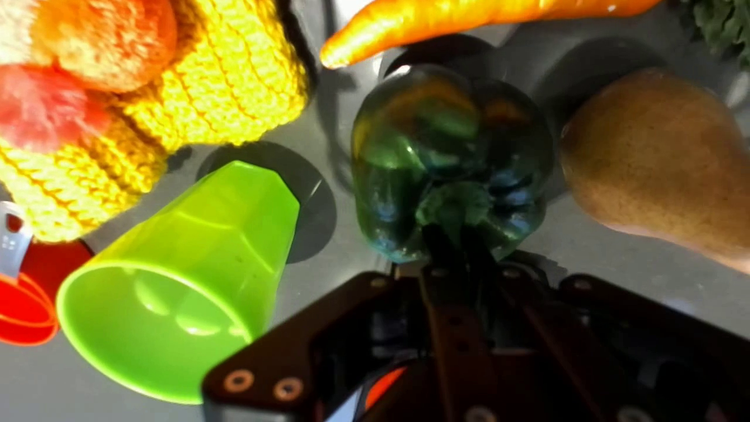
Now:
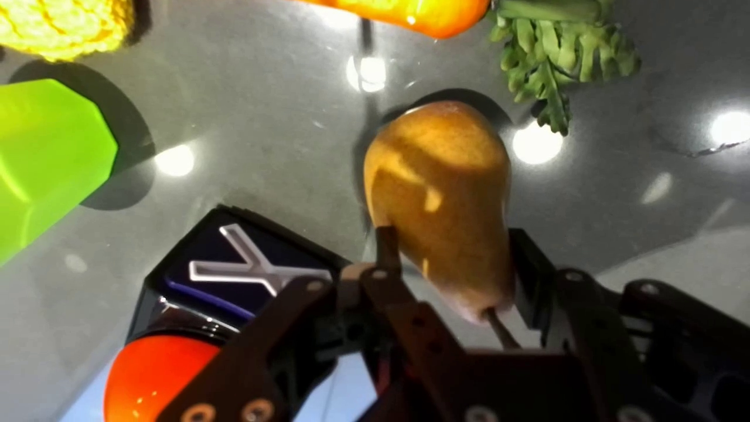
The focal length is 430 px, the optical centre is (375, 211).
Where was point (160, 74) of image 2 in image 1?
[331, 129]
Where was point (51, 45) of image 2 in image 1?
[246, 131]
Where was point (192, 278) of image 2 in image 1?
hidden
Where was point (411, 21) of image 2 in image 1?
[611, 8]
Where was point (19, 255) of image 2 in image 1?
hidden
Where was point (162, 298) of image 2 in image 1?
hidden
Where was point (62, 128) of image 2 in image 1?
[268, 201]
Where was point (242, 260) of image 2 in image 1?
hidden
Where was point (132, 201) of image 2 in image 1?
[318, 248]
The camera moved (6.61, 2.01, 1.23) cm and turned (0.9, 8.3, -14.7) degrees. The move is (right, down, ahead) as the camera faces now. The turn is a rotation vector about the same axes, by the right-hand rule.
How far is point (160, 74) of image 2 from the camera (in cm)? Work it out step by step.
Match in image 1: (331, 129)
Lens distortion: small
Without the rotation = (331, 129) rotated by (-0.9, -8.3, 14.7) degrees = (290, 118)
Shift in x = 290 - 160 = 130 px
Pixels from centre = 290 - 375 = -85 px
Depth = (focal length × move right - pixels from centre × move ahead) / shift = (430 × 6.61 - (-85) × 1.23) / 130 = (2842.3 - (-104.55)) / 130 = 2946.85 / 130 = 22.7 cm
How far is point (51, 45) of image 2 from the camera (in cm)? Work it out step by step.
Match in image 1: (246, 131)
Lens distortion: small
Without the rotation = (246, 131) rotated by (-0.9, -8.3, 14.7) degrees = (201, 94)
Shift in x = 201 - 51 = 150 px
Pixels from centre = 201 - 375 = -174 px
Depth = (focal length × move right - pixels from centre × move ahead) / shift = (430 × 6.61 - (-174) × 1.23) / 150 = (2842.3 - (-214.02)) / 150 = 3056.32 / 150 = 20.4 cm
